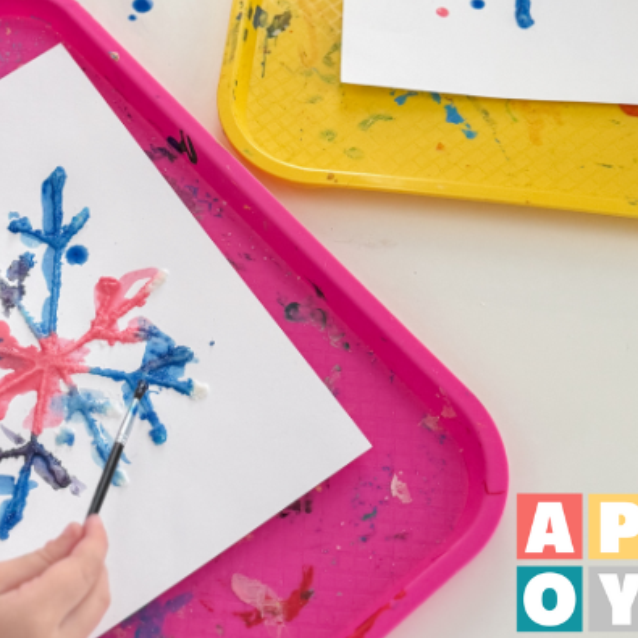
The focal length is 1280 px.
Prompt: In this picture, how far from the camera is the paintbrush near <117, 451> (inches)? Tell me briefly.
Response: Roughly 24.6 inches from the viewpoint.

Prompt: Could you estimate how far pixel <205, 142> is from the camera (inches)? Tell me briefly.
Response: 26.8 inches from the camera.

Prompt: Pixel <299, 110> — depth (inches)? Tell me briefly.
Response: That's 27.7 inches.

